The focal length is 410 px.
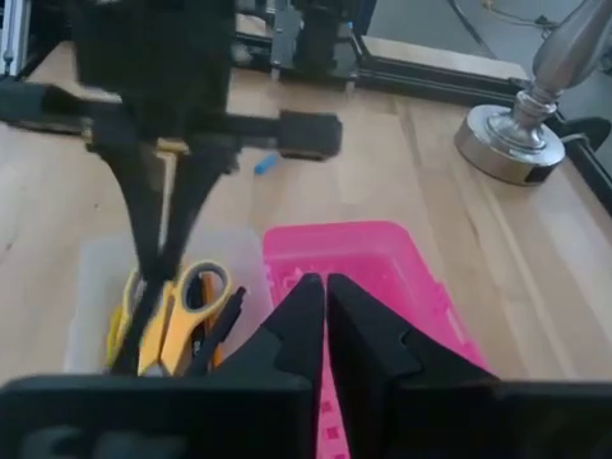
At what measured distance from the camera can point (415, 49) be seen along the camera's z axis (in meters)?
0.728

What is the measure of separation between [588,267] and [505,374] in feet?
0.616

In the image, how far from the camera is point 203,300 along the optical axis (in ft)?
0.999

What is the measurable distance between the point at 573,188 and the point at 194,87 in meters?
0.536

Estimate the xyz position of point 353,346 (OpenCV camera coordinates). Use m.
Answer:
(0.009, 0.022, 0.079)

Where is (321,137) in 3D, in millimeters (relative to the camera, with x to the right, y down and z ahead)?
(8, -47, 211)

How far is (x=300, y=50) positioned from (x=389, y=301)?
1.266 feet

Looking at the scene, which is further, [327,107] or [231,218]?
[327,107]

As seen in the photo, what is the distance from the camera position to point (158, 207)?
219mm

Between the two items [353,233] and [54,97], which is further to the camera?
[353,233]

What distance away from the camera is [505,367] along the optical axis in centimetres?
33.9

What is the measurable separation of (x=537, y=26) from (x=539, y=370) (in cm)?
428.0

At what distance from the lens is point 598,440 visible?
3.6 centimetres

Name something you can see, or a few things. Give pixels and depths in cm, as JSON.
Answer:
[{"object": "pink lid", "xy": [369, 276], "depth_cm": 36.9}]

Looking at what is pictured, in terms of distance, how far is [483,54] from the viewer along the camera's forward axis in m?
3.082

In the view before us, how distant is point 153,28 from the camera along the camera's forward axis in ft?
0.498

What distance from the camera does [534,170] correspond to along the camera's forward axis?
19.92 inches

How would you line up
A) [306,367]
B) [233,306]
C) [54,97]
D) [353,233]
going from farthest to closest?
[353,233]
[233,306]
[54,97]
[306,367]
